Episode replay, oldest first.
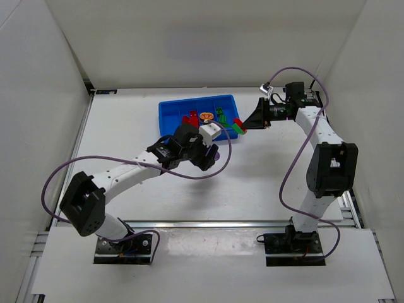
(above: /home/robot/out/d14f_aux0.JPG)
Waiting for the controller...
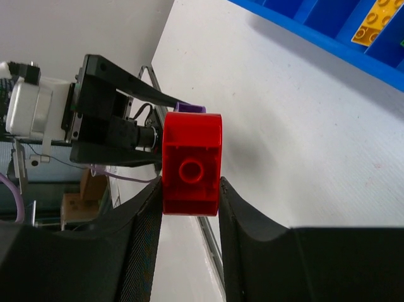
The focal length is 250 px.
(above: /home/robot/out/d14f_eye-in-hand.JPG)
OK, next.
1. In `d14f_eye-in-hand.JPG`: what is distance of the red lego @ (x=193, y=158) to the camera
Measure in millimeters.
134 millimetres
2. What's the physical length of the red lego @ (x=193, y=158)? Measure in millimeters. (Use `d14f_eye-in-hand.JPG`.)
57 millimetres
